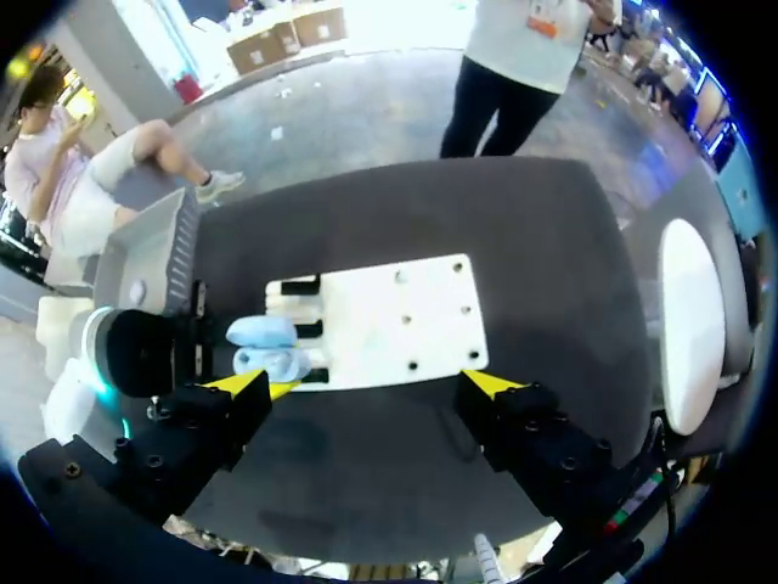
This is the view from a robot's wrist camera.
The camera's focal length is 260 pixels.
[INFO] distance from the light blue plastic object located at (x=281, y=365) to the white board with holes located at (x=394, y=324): 20.1 cm.
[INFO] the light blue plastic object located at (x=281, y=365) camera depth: 14.7 cm.
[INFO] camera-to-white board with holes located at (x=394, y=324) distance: 33.0 cm.
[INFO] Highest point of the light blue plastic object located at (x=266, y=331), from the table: 19.8 cm.
